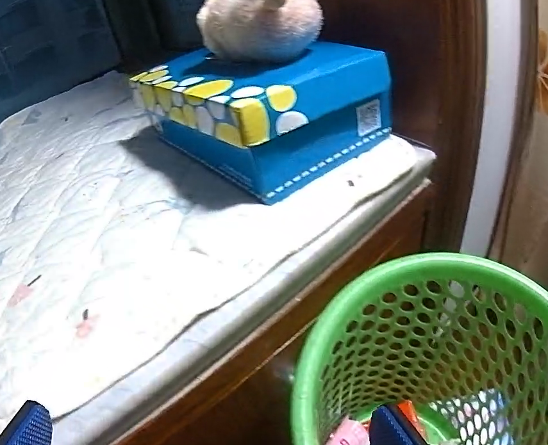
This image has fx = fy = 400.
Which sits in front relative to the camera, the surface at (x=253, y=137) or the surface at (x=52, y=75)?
I'd say the surface at (x=253, y=137).
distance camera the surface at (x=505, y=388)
It's 33.4 cm away.
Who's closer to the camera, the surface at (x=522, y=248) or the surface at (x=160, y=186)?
The surface at (x=160, y=186), by the look of it.
